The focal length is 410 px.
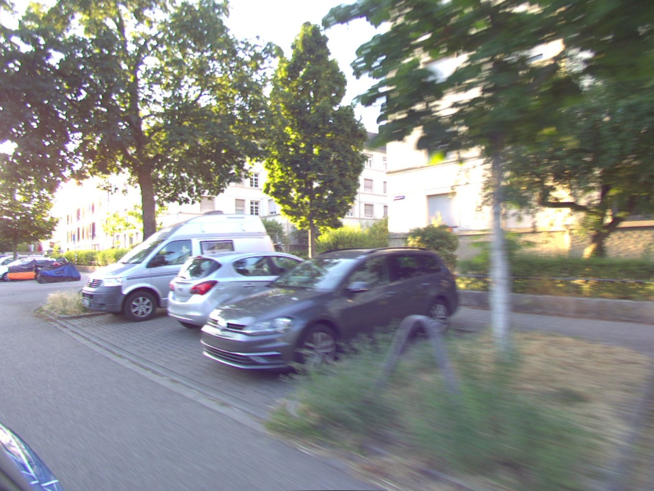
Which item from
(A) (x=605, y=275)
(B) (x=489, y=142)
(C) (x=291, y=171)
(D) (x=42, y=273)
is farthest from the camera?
(D) (x=42, y=273)

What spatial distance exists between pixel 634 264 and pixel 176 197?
15.9 metres

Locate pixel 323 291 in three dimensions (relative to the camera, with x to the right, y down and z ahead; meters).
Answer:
(-0.03, 0.55, 5.05)

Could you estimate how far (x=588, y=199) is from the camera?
42.9 ft

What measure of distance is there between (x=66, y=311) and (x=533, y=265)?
37.5 ft

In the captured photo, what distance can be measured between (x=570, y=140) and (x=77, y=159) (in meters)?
13.8

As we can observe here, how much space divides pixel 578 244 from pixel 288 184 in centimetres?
1109

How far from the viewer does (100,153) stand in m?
12.8

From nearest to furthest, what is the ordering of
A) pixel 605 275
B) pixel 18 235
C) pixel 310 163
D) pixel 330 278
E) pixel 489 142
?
1. pixel 489 142
2. pixel 330 278
3. pixel 605 275
4. pixel 310 163
5. pixel 18 235

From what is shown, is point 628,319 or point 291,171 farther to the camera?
point 291,171

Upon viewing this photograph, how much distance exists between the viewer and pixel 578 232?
1330 centimetres

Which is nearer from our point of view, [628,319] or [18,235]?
[628,319]

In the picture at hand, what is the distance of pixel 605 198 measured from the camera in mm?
8839

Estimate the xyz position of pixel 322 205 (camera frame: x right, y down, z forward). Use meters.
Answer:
(-0.17, -1.53, 16.10)

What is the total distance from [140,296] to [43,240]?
33.3m

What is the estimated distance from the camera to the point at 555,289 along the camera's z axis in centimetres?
834

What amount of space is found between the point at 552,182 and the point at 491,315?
329 cm

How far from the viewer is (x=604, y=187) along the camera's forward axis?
8.40 m

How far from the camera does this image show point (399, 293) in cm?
575

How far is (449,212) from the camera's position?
17.9 meters

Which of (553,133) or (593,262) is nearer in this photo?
(553,133)

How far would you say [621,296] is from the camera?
8.36 metres

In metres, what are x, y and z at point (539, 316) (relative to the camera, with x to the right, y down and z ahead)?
(4.17, 1.35, 7.84)
